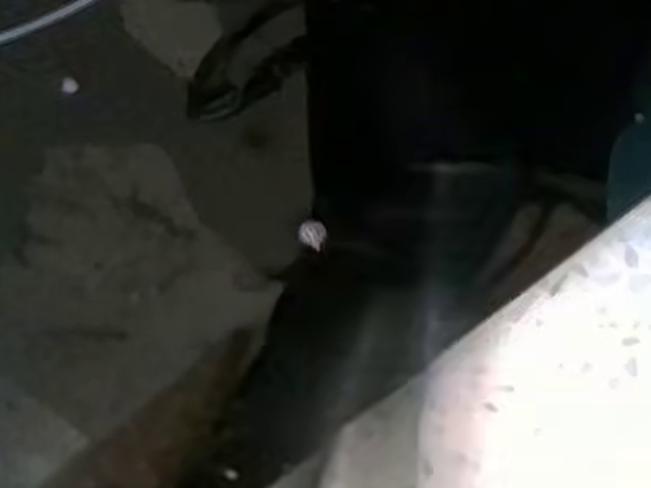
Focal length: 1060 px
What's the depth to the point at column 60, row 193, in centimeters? around 15.0 centimeters
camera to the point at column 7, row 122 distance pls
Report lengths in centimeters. around 14.6 centimeters
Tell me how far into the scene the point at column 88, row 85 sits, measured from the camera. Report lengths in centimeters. around 14.2 centimeters
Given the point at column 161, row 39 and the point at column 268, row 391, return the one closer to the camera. the point at column 161, row 39
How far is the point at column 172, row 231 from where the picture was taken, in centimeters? around 15.0 centimeters
